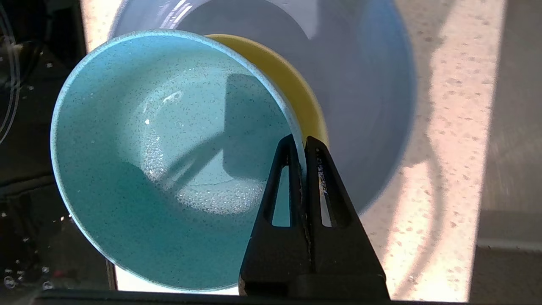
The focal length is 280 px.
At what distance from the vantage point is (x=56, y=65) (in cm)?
21.2

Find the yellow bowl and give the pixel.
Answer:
(296, 93)

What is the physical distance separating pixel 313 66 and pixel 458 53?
0.296 ft

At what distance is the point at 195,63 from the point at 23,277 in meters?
0.276

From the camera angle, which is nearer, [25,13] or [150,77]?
[150,77]

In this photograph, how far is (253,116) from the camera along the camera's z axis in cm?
15.2

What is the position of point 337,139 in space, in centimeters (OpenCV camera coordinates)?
(4.4, -1.2, 18.5)

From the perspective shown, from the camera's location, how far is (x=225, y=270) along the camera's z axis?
0.454 feet

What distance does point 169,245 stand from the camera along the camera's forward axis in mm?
150

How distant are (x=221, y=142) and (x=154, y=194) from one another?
5.2 cm

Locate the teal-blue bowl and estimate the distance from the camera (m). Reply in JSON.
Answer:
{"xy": [161, 161], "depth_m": 0.165}

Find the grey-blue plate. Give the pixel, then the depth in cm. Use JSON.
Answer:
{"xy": [364, 106], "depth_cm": 17.5}

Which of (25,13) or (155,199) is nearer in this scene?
(155,199)

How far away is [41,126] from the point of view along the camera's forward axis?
225 mm

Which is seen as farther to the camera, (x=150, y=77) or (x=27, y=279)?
(x=27, y=279)

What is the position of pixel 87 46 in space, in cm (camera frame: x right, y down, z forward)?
(-13.9, -8.4, 20.6)

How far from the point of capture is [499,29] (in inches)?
6.51

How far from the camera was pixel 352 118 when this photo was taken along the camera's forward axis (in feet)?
0.588

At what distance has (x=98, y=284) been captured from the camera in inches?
9.79

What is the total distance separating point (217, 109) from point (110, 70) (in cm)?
5.5
